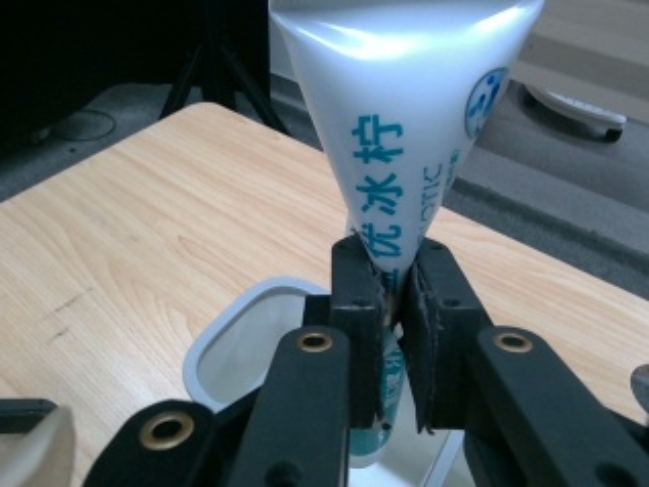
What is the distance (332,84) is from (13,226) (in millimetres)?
428

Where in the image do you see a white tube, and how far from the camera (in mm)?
(406,111), 63 mm

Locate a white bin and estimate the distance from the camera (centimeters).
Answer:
(222,340), 21.1 centimeters

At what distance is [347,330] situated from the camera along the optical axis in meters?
0.08

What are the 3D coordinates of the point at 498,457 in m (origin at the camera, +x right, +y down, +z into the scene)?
(0.026, 0.033, 0.066)

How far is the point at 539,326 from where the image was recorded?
13.35 inches

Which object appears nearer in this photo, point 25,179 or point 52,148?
point 25,179

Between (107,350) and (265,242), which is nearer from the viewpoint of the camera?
(107,350)

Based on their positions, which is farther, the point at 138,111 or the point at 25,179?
the point at 138,111

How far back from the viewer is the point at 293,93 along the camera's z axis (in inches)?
66.05

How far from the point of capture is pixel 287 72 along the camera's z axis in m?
1.65

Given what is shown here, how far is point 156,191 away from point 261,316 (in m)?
0.26

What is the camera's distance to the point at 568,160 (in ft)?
5.00

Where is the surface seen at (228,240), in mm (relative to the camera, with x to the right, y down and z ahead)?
(-83, -3, 392)

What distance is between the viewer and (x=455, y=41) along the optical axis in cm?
5.9

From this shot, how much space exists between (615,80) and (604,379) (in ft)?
3.45

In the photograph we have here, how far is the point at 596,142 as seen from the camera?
63.39 inches

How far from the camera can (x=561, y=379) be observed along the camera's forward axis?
2.34 inches

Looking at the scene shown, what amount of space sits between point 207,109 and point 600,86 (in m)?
1.04
